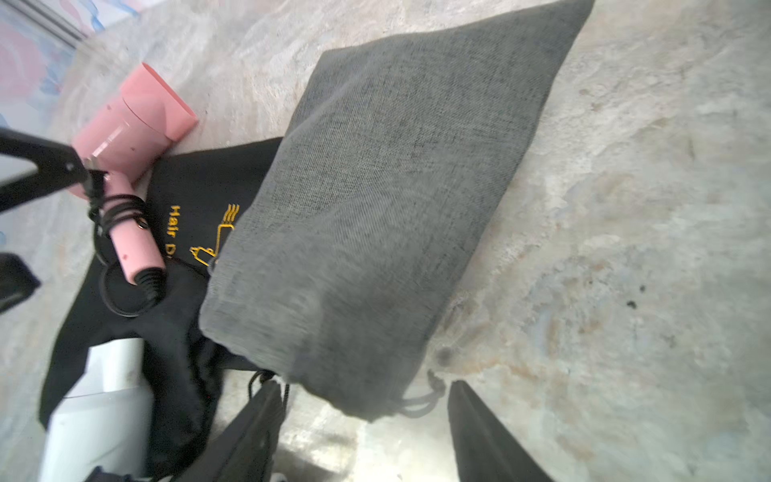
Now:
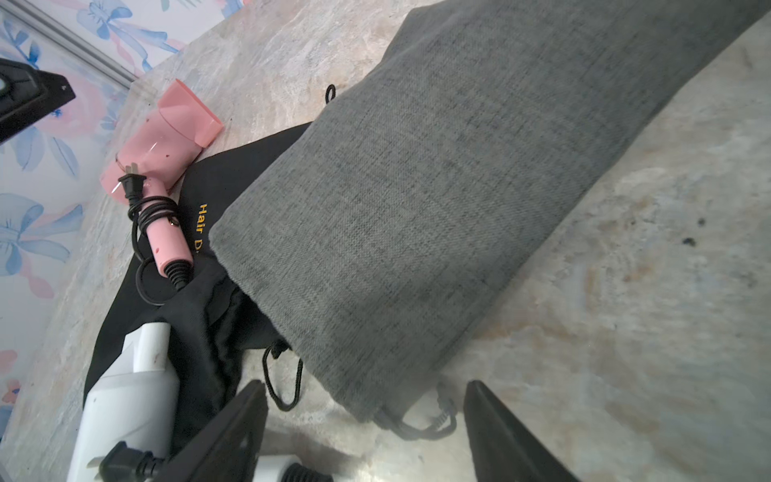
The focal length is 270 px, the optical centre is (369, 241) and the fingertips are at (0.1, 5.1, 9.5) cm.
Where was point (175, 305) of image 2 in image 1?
[150, 323]
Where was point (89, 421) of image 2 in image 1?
[57, 445]
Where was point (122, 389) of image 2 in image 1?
[93, 410]
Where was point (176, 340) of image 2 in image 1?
[151, 356]
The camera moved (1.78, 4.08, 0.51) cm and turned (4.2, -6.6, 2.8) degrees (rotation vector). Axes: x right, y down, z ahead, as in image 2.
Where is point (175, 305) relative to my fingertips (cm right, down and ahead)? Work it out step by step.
Match in image 1: (150, 323)
Lens distortion: small
Corrected for the turn = (150, 323) rotated by (-4.2, 6.6, -2.8) degrees = (197, 347)
Shift in y = 347 - 305 = 42 px
Pixels from centre = 347 - 241 = 106 px
Depth = (focal length × move down - pixels from centre × move ahead) / shift = (270 × 4.08 - 106 × 0.51) / 42 = (1101.6 - 54.06) / 42 = 1047.54 / 42 = 24.9 cm
Right of the camera ≈ -17.8 cm
Down from the camera ≈ 5.6 cm
From the fingertips = (right, down, depth) - fingertips = (-17.8, 5.6, 24.9) - (0.1, 5.1, 9.5) = (-17.9, 0.5, 15.4) cm
Would the fingertips close on that exact spot? no
